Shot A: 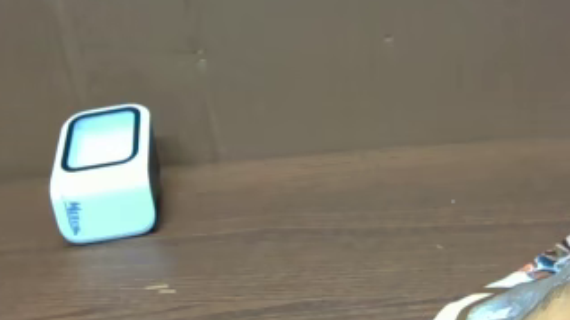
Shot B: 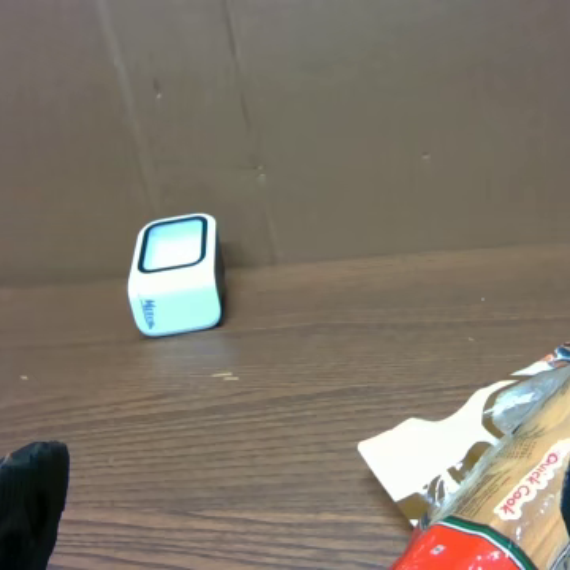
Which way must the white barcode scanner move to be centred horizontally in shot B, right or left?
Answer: right
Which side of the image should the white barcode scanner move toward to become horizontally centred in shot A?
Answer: right
